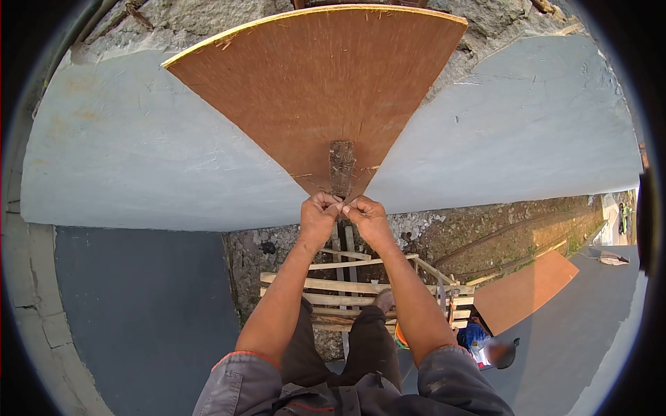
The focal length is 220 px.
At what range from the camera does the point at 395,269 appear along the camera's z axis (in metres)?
0.397

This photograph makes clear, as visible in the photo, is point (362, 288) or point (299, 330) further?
point (362, 288)

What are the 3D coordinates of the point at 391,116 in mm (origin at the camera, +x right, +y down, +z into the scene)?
(75, -123, 222)

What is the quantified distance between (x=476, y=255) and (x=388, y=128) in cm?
298.9

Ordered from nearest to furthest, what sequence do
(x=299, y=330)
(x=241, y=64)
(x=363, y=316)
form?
(x=241, y=64) → (x=299, y=330) → (x=363, y=316)

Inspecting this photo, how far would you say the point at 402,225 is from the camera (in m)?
2.460

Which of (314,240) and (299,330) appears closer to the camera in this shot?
(314,240)

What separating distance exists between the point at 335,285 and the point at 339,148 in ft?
3.426

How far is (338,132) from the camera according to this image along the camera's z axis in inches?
10.28

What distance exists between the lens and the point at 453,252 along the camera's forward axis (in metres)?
2.454

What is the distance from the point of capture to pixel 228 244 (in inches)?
96.57

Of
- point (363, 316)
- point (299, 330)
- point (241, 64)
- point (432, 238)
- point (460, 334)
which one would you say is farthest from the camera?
point (432, 238)

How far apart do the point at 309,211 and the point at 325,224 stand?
4.1 centimetres

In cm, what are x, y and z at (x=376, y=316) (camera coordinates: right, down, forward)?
(27.2, 52.7, 108.0)

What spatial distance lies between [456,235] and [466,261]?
1.317 ft

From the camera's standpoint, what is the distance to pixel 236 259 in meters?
2.499

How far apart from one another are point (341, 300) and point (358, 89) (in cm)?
121.4

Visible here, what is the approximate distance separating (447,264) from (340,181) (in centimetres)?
272.3

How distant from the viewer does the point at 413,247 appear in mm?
2468

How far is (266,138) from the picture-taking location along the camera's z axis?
0.250 metres

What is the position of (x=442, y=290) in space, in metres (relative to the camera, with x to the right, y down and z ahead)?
(0.764, 0.464, 1.222)

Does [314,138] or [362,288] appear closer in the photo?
[314,138]

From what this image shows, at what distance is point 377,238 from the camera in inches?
16.45
